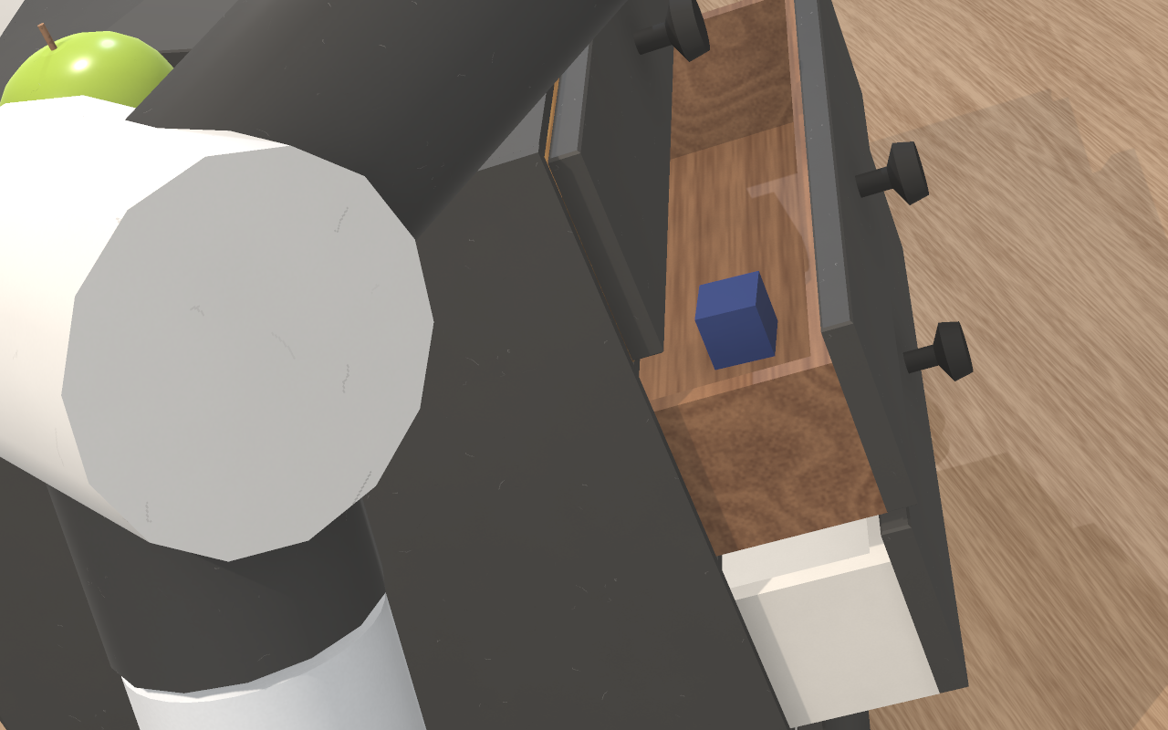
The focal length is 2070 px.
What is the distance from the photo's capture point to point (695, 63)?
1.045m

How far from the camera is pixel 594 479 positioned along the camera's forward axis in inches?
30.28

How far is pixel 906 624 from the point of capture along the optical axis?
814 millimetres

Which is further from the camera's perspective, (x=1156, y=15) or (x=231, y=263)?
(x=1156, y=15)

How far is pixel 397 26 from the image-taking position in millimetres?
404

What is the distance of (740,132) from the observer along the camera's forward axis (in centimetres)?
106.6

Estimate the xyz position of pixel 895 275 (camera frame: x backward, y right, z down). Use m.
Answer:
(-1.021, 0.154, -0.044)

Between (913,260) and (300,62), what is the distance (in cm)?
93.0

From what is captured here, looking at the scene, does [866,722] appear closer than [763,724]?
No

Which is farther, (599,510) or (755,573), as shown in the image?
(755,573)

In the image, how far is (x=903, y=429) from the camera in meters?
0.802

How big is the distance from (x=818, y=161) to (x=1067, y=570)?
292 mm

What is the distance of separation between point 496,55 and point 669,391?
494 mm

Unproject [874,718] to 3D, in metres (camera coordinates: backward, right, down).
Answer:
(-0.980, 0.138, 0.167)

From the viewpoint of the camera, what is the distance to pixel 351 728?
0.425 m

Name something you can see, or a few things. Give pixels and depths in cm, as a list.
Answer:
- block (736, 320): 88.3 cm

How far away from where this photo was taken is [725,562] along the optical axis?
94.6 centimetres

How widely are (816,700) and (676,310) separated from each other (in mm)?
203
